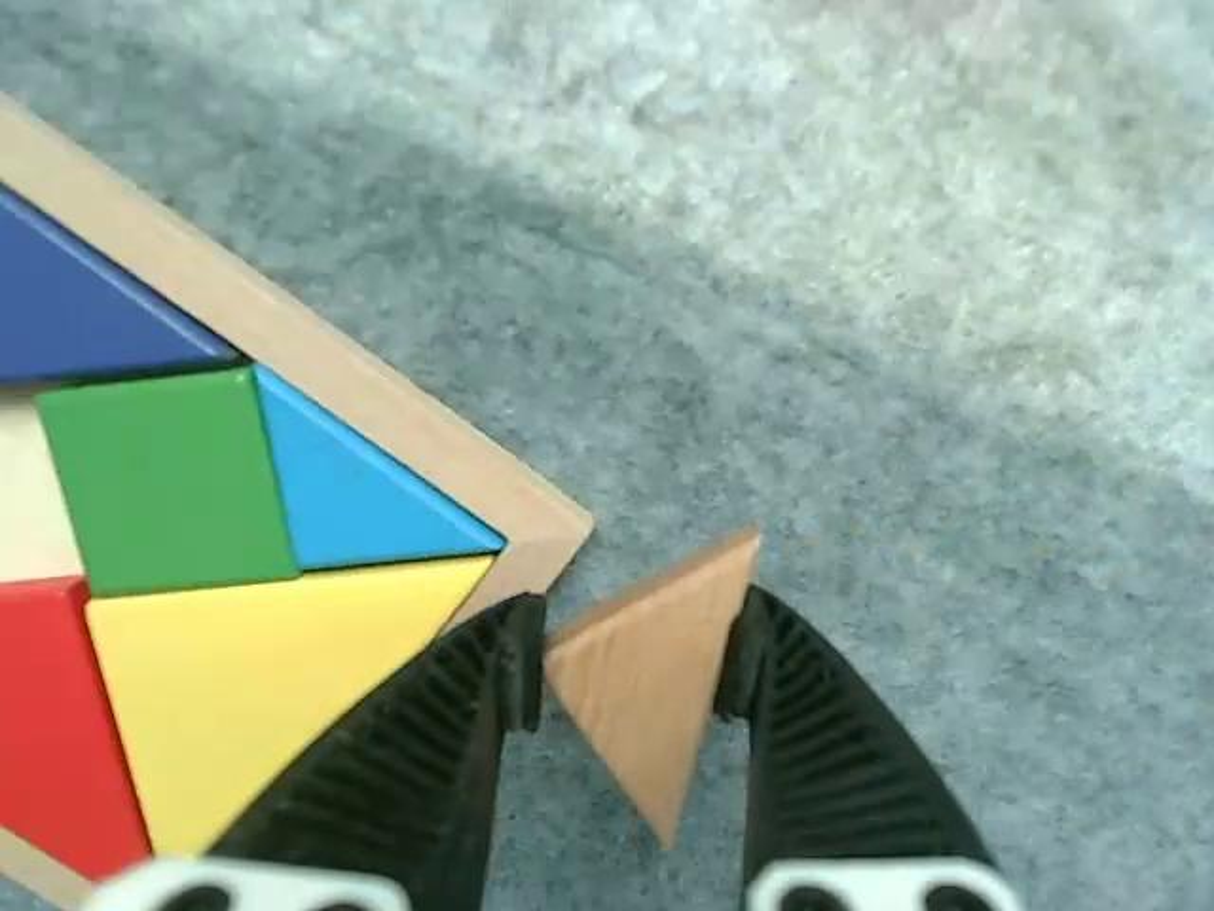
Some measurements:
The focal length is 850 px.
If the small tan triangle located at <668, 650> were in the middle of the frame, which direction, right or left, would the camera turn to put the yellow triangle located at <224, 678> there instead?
left
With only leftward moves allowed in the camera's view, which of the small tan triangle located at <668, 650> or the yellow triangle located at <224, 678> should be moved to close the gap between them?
the small tan triangle
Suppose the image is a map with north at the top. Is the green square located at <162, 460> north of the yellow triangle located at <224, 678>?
yes
